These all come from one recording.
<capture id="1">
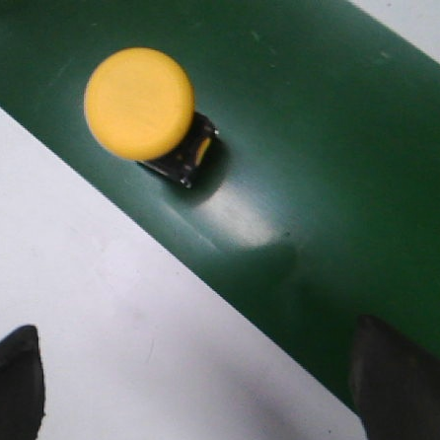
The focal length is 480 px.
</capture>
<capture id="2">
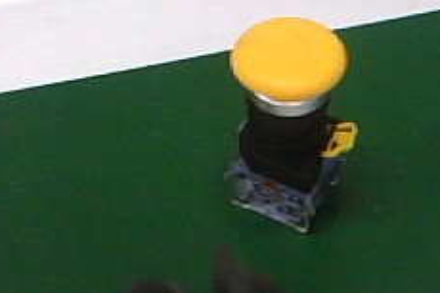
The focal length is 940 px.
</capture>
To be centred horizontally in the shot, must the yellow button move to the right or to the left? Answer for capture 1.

right

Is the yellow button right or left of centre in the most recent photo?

right

